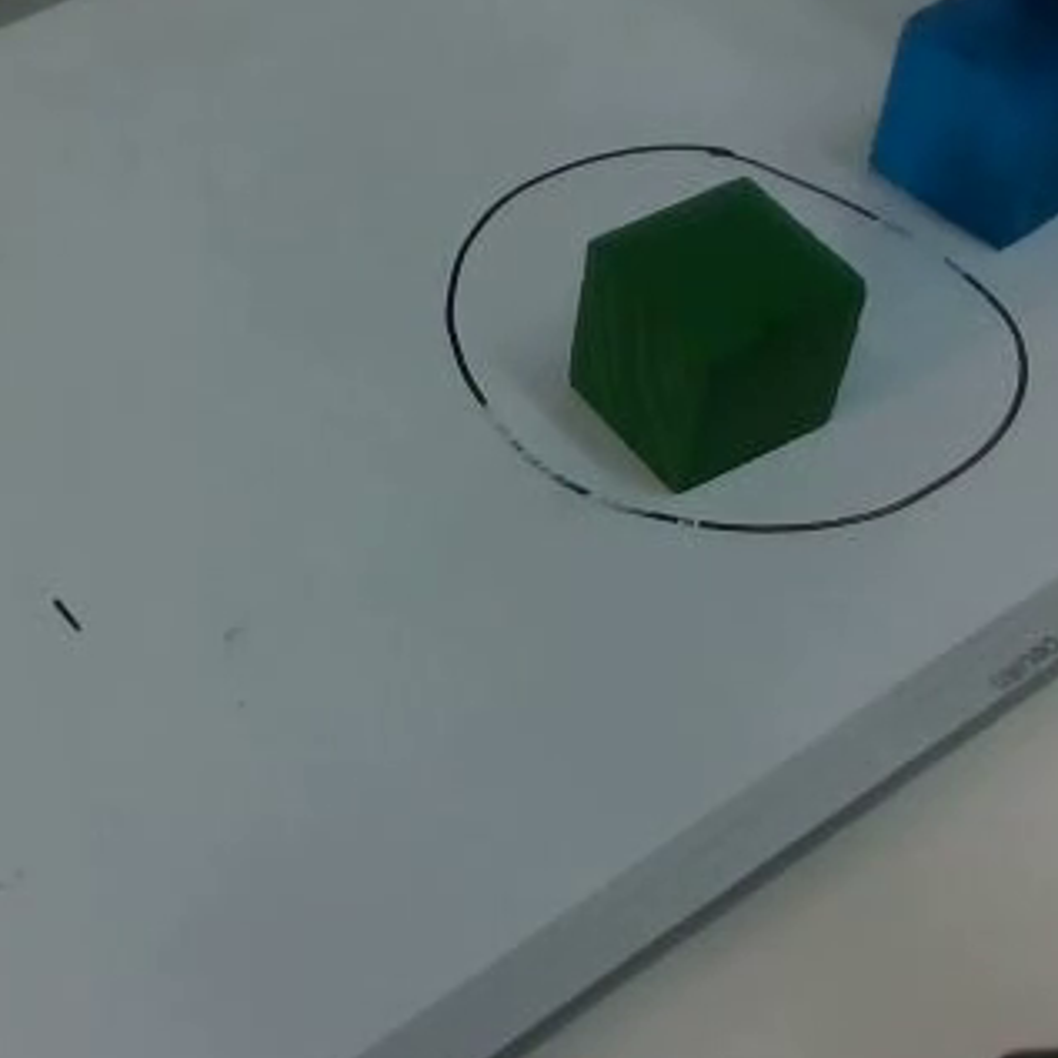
Is it wrong to say that the green cube @ 715,308 sits right of the drawn circle from the camera's point of view?
Answer:
yes
If this image had been mistakenly mirrored left-to-right, on which side of the green cube @ 715,308 would the drawn circle appear, right or left?
Answer:
left
Of the two sideways gaps around the blue cube @ 1019,81, is the gap to the left border the larger one?
Answer:
yes
